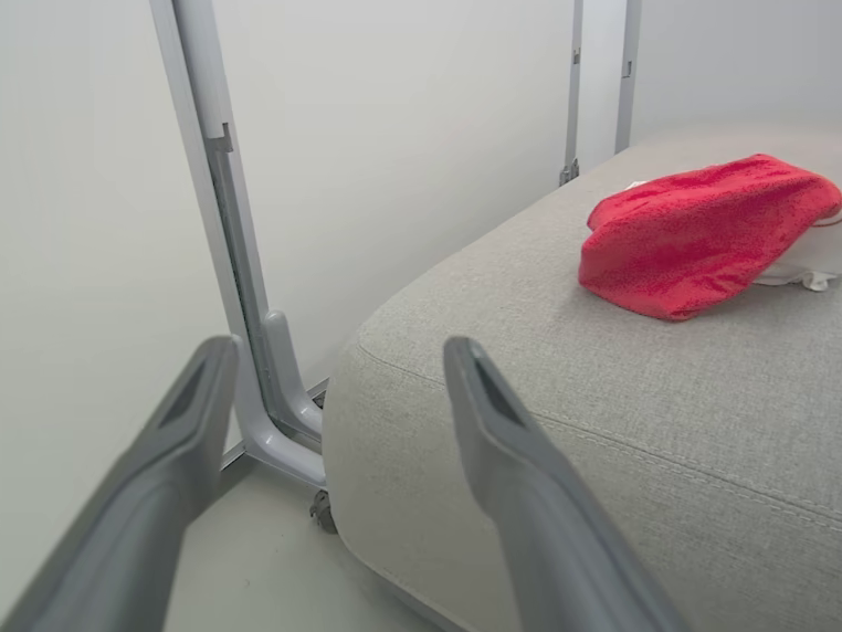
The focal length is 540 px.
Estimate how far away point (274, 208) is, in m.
0.73
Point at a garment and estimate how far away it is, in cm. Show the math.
Pixel: (696, 230)
Edge pixels: (699, 170), (729, 297)
Apparent size = √((729 − 699)² + (297 − 170)²) = 130 px
Physical size ≈ 9.2 cm
Depth = focal length × physical size ÷ apparent size = 540 × 9.2 ÷ 130 = 38.2 cm
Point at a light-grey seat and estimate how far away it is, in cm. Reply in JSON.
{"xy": [810, 438], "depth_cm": 28.3}
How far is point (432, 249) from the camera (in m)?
1.06
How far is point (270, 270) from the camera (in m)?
0.75
